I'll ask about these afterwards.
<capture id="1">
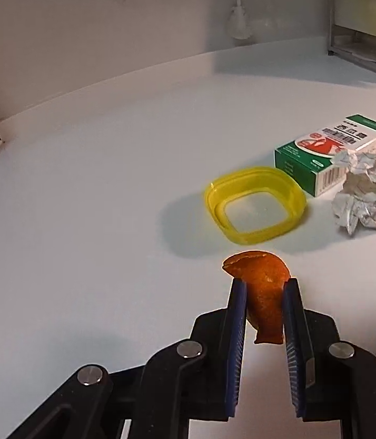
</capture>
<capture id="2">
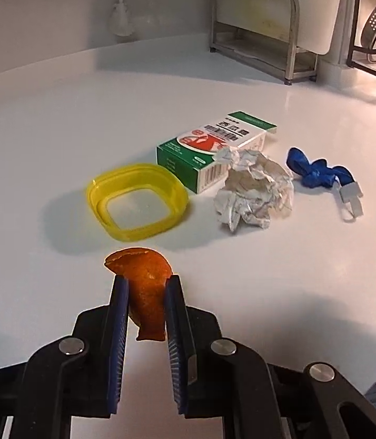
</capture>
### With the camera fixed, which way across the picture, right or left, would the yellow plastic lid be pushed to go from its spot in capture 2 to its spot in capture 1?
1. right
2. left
1

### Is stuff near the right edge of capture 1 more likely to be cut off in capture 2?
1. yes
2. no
2

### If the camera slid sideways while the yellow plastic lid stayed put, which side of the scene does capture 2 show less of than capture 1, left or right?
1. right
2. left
2

